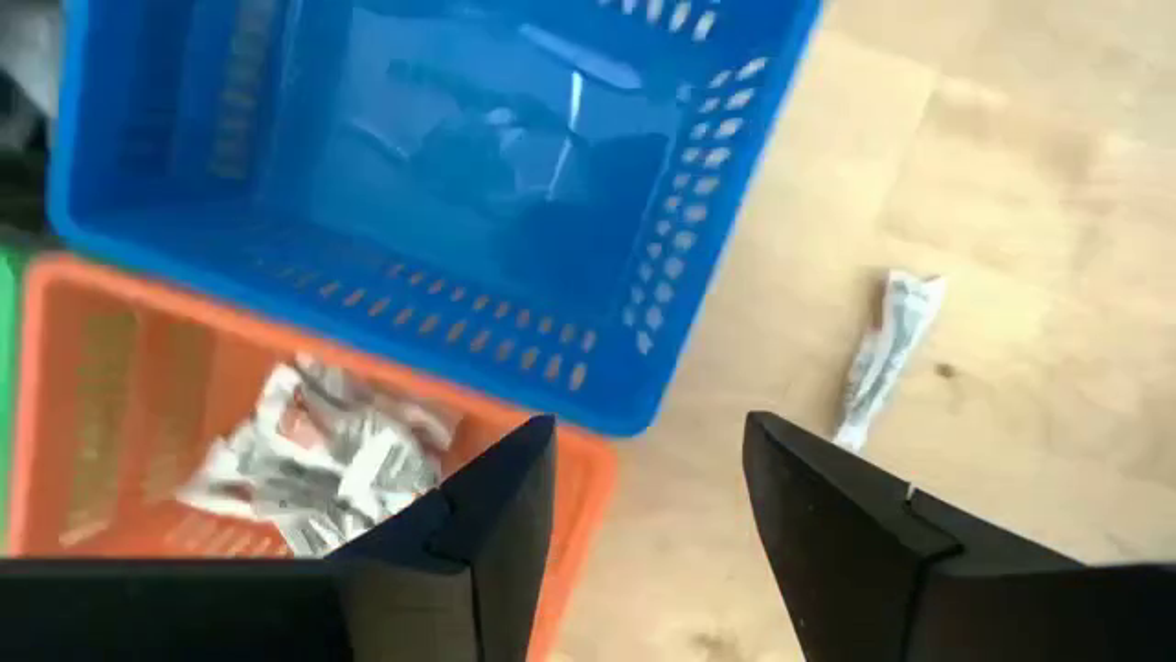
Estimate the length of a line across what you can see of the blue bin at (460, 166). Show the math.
Real size ≈ 16.4 cm
Opposite edges: (50, 218), (735, 218)
Size in the image = 735 − 50 = 685 px
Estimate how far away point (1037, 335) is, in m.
0.19
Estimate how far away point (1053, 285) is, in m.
0.18
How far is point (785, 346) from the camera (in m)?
0.19
